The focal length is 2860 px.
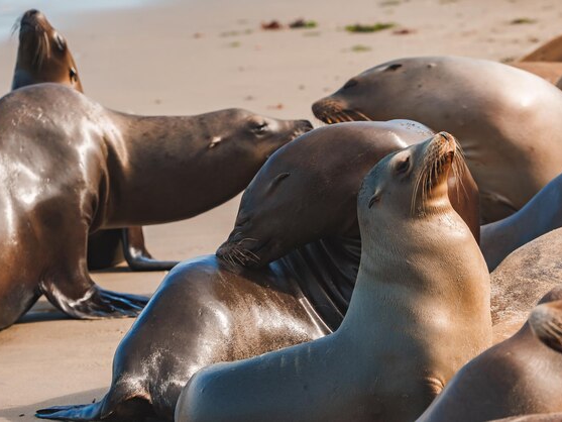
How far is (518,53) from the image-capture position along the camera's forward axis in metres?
27.6

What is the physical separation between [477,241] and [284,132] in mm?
4241

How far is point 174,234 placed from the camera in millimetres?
17033

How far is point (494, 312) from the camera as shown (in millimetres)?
9670

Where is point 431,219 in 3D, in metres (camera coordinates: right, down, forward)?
(0.46, 0.03, 8.77)

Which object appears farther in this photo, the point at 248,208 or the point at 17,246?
the point at 17,246

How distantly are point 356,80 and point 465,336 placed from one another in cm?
757

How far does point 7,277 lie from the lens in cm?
1335

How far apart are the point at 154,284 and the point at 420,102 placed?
1687mm

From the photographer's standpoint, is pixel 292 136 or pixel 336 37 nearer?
pixel 292 136

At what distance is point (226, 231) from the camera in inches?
645

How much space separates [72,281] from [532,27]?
19.0 meters

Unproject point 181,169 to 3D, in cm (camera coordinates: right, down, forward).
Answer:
(-52, -22, 1488)

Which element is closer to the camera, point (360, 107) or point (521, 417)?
point (521, 417)

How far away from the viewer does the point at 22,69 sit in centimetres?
1800

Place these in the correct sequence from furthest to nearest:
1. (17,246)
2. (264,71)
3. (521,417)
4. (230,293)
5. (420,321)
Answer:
(264,71) > (17,246) > (230,293) > (420,321) > (521,417)

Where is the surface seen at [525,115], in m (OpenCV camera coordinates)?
(1.24, -0.49, 14.58)

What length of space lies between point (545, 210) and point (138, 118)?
142 inches

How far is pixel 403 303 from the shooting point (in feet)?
27.8

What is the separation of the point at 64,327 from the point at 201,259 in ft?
8.70

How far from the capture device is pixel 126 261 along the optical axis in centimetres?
1610

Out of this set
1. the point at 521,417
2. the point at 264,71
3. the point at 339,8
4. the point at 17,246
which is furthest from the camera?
the point at 339,8

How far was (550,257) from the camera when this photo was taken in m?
10.2
